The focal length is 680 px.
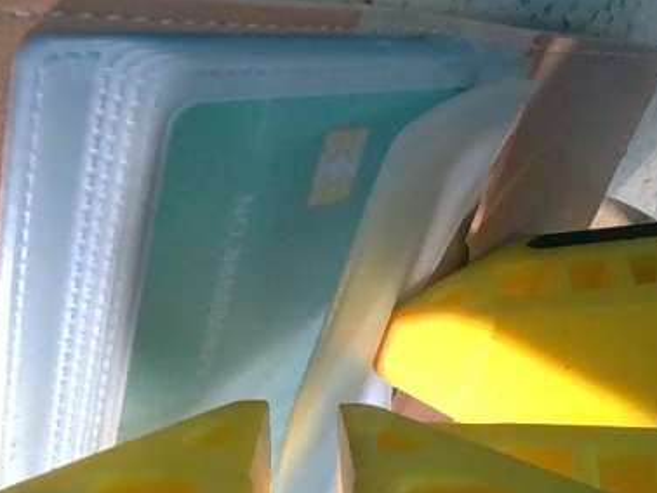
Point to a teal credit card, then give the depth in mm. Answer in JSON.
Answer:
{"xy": [242, 278], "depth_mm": 86}

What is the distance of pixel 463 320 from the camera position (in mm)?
127

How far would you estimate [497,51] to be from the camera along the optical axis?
0.364 feet

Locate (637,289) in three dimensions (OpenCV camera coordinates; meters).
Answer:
(0.054, 0.007, 0.123)

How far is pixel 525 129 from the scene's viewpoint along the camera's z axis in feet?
0.420

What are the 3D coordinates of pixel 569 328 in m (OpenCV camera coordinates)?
(0.043, 0.014, 0.124)

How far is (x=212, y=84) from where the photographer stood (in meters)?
0.068

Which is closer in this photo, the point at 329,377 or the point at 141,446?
the point at 141,446

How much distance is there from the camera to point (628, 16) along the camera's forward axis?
149mm

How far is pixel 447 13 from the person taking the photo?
0.352ft

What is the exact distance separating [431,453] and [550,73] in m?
0.078

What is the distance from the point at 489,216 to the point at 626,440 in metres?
0.052

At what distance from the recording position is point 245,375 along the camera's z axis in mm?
99

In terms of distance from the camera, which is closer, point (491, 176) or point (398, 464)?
point (398, 464)

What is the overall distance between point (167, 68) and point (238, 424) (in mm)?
43

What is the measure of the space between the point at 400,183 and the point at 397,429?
0.123 feet

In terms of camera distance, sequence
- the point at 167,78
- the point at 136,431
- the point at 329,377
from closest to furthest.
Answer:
the point at 167,78
the point at 136,431
the point at 329,377

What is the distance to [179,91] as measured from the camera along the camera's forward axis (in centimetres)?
6.5
